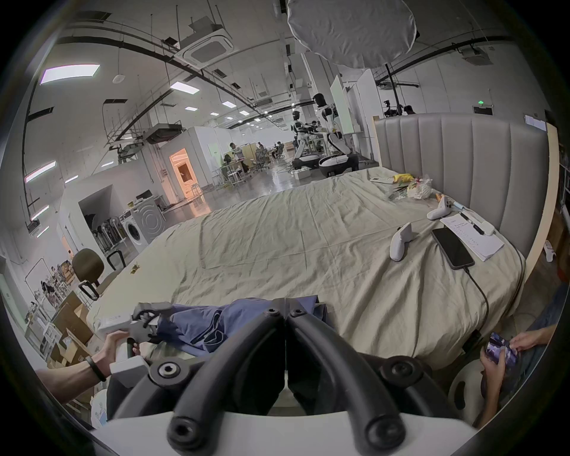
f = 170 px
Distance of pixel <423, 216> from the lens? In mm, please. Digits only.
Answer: 462
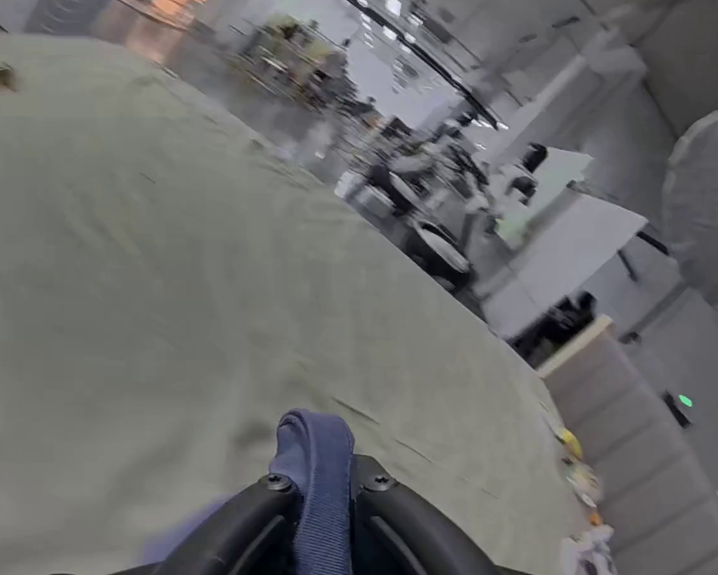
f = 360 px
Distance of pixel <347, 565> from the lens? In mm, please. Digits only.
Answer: 71
